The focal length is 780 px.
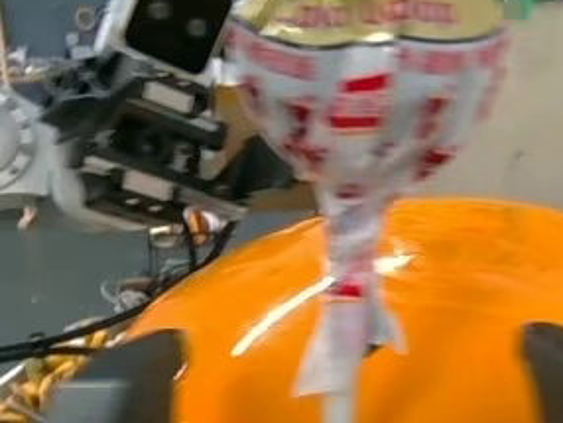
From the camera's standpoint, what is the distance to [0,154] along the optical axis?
1.132 ft

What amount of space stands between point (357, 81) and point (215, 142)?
23.6 cm

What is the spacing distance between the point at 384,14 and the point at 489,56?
15 millimetres

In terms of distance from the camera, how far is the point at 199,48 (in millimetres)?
329

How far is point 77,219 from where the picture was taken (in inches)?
13.38

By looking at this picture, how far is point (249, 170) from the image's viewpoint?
33.7 centimetres

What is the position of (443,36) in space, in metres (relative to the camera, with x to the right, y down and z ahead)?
(0.020, -0.021, 0.097)

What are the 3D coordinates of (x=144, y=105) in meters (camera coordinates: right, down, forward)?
(-0.054, -0.041, 0.317)

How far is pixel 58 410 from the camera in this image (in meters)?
0.078

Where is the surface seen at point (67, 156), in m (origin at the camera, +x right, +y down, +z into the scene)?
(-0.087, -0.022, 0.329)

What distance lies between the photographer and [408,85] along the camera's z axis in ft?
0.316

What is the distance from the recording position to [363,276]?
10.3cm

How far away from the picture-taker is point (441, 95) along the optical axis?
3.85 inches

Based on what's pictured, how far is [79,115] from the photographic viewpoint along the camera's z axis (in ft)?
1.053
